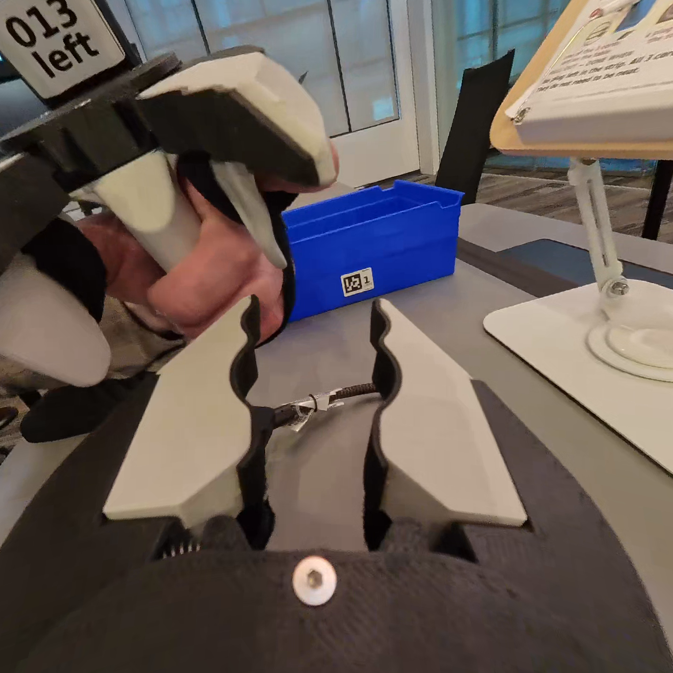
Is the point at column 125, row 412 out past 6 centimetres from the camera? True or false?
True.
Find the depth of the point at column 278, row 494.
24.4 centimetres.
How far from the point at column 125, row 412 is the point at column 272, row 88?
7.4 centimetres.
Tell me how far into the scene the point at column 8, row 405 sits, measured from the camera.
201.5 centimetres.
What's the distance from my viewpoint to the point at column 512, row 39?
482.5 centimetres.
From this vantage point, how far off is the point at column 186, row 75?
9.8 centimetres.
